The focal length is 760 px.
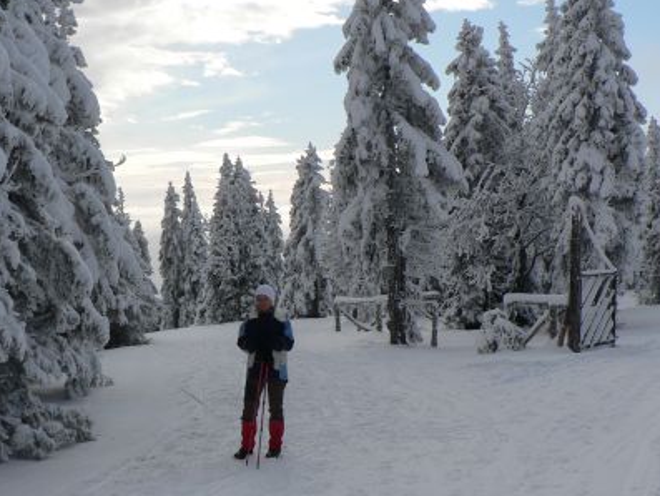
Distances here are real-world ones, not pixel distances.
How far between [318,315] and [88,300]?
42.3 m

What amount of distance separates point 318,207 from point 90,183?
37.7m

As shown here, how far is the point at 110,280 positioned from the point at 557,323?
472 inches

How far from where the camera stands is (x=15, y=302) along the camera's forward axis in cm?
1056

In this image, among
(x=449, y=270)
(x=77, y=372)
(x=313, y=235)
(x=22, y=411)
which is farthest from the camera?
(x=313, y=235)

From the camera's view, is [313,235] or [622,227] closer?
[622,227]

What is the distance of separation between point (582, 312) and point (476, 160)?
41.3 ft

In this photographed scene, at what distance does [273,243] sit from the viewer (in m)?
64.7

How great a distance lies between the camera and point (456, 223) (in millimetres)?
28393

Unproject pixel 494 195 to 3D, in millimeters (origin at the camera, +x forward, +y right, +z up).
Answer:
(27534, 5847, 1847)

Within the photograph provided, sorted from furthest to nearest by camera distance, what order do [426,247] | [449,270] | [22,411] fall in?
[449,270]
[426,247]
[22,411]

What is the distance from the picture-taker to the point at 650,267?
5011cm

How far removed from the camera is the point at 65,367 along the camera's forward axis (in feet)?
40.9

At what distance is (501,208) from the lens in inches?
1101

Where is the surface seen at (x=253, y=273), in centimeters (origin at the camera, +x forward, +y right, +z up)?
(5263, -535, -181)

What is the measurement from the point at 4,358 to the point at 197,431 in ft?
11.0

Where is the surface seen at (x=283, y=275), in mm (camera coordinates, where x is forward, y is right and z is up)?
(60535, -3744, -2214)

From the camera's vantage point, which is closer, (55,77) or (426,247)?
(55,77)

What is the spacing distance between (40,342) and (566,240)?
20623 mm

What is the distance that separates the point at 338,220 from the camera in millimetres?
23097

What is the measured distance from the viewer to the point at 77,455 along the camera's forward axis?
942cm

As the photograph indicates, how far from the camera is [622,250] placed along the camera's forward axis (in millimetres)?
30405

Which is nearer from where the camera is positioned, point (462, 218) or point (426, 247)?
point (426, 247)
